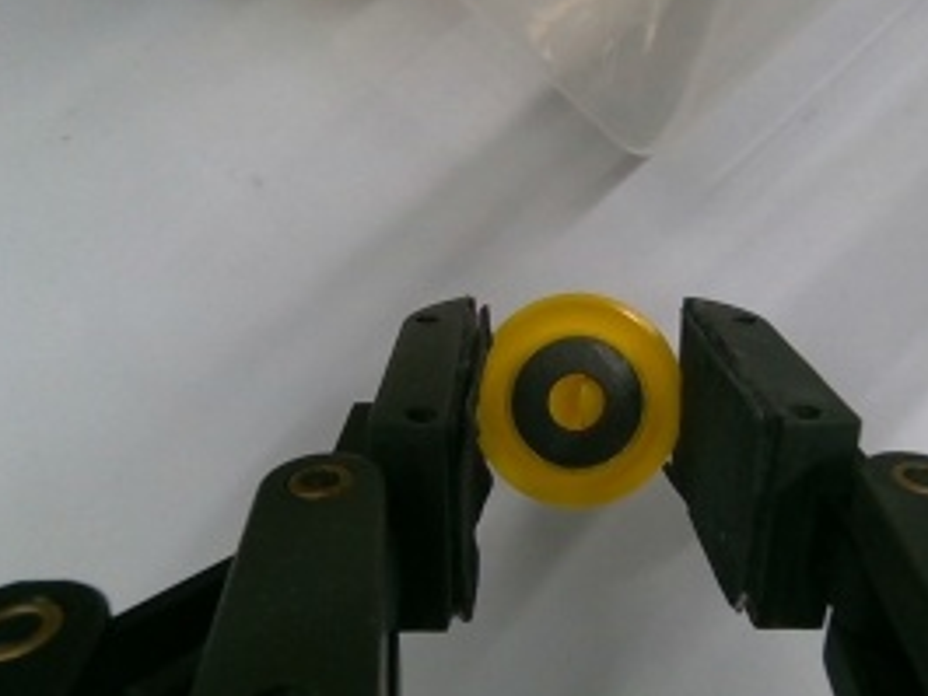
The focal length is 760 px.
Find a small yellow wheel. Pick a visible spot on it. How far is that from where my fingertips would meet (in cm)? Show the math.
Where the fingertips would meet: pixel (596, 377), depth ≈ 11.2 cm
Small yellow wheel: pixel (576, 403), depth ≈ 9.4 cm
Forward = object depth − fingertip depth = 9.4 − 11.2 = -1.8 cm
Right of the fingertips ≈ -0.4 cm
Down from the fingertips ≈ 0.3 cm
Straight-line distance = √(forward² + right² + down²) = √((-1.8)² + (-0.4)² + 0.3²) = 1.9 cm
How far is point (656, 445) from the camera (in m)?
0.09
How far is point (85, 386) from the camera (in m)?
0.14
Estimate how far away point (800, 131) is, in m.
0.15
